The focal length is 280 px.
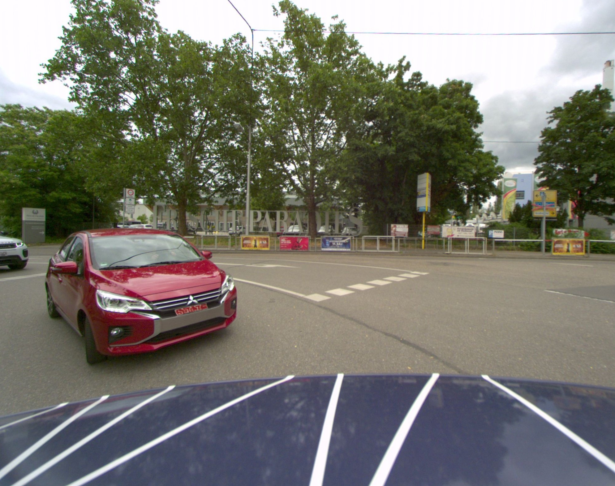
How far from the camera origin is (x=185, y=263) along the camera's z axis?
4.69 m

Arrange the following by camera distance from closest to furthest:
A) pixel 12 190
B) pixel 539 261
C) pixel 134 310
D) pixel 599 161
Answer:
1. pixel 134 310
2. pixel 539 261
3. pixel 599 161
4. pixel 12 190

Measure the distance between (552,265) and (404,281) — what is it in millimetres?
8545

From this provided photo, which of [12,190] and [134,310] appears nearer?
[134,310]

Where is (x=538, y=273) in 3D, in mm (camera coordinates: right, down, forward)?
(8093, 1080, 8893)

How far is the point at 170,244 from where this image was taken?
494 centimetres

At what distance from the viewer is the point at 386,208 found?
20858 mm

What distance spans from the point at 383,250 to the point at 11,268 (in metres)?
16.6

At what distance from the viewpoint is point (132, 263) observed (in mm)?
5195

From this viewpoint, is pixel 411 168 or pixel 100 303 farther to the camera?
pixel 411 168

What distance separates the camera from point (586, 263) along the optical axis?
12.3 m

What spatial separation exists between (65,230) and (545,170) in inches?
1801

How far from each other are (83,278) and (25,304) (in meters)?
4.35

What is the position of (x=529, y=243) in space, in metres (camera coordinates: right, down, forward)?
(14.96, 0.04, 17.12)

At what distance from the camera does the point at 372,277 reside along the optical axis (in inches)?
338

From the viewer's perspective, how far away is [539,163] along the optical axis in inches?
759

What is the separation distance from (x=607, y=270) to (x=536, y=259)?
146 inches

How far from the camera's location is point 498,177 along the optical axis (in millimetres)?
16389

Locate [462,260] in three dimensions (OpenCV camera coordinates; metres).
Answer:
(8.12, 0.90, 13.75)

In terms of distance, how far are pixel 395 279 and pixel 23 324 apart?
7.92 meters

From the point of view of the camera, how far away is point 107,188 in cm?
2209

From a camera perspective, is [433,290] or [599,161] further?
[599,161]

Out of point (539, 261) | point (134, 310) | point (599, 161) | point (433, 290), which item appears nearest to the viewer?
point (134, 310)
